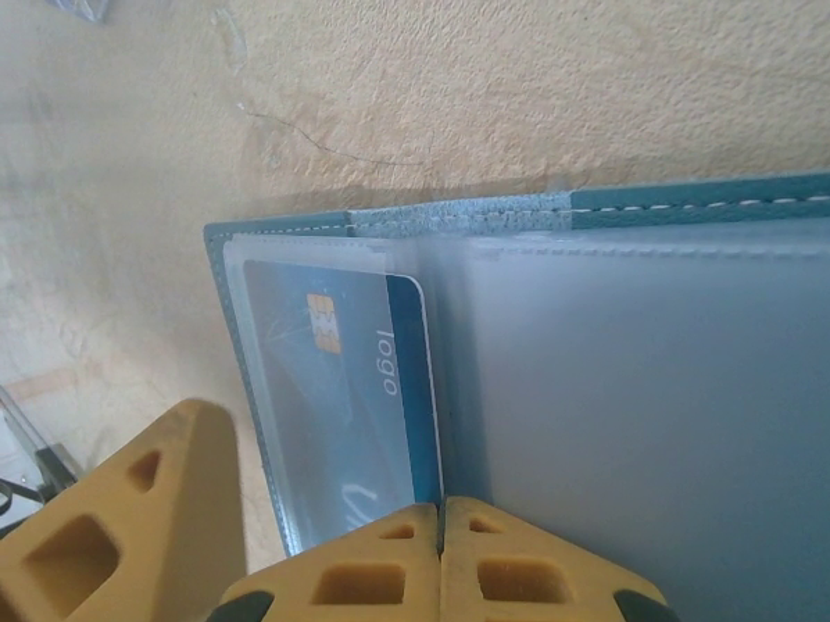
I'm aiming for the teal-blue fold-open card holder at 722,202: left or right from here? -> right
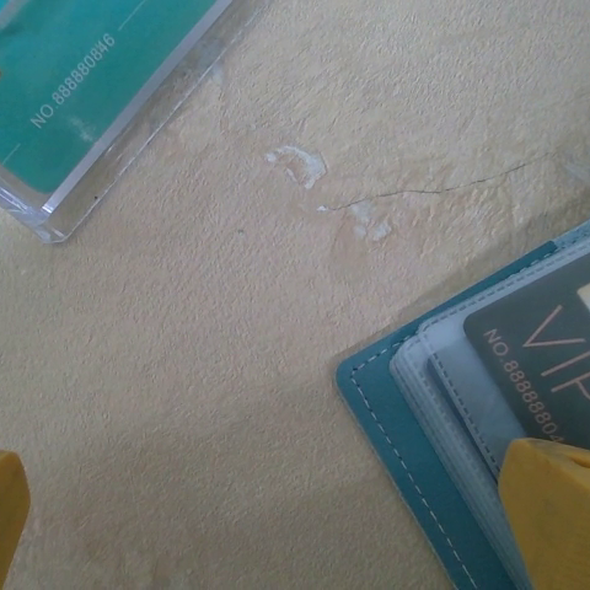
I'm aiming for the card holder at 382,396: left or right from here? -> right
